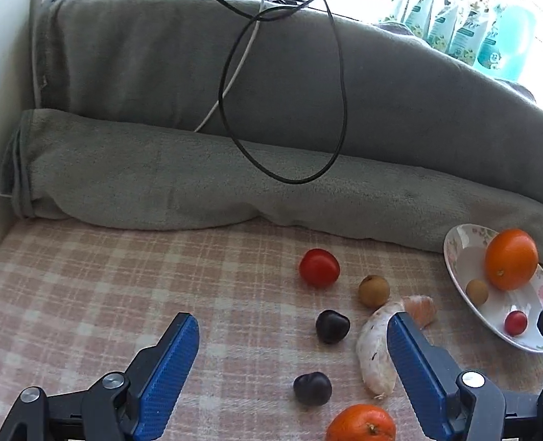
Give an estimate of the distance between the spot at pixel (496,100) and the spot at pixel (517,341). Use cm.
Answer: about 25 cm
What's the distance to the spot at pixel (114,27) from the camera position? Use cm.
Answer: about 22 cm
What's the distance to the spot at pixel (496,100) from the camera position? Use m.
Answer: about 0.26 m
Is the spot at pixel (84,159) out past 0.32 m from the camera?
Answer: no
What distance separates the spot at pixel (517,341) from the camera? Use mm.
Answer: about 209 mm
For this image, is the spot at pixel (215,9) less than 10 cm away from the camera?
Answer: no
